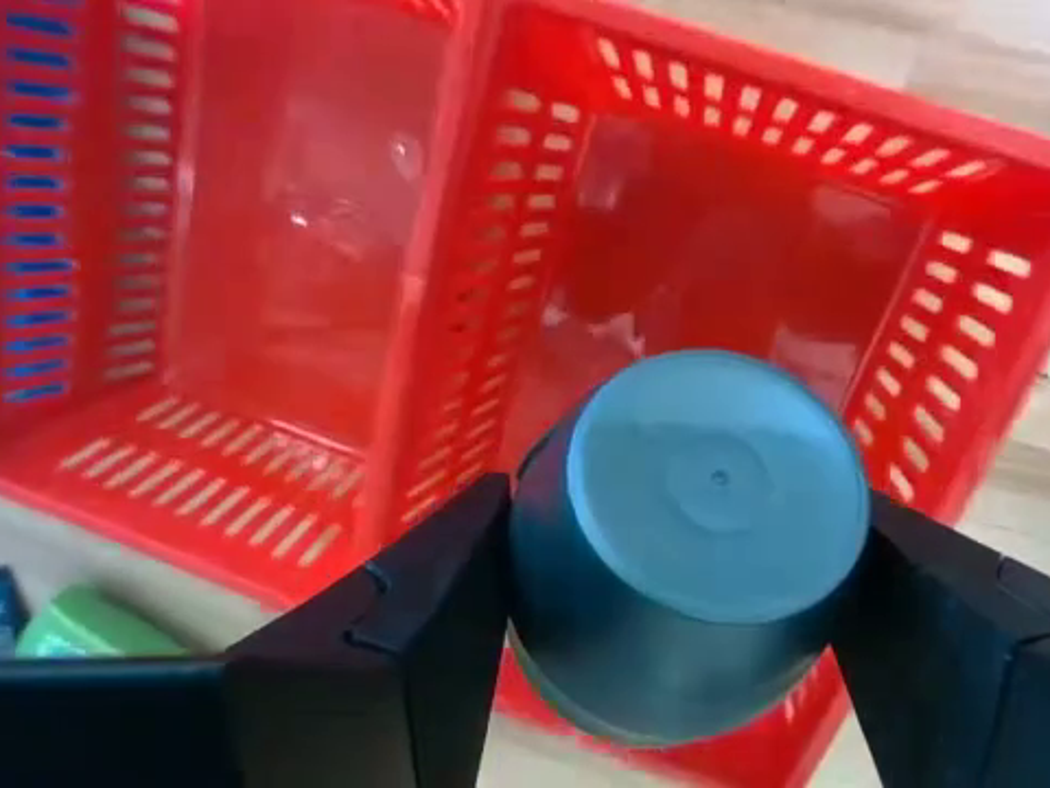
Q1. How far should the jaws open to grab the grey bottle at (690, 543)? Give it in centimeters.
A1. Approx. 4.0 centimeters.

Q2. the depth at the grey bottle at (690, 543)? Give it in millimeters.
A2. Approx. 73 millimeters.

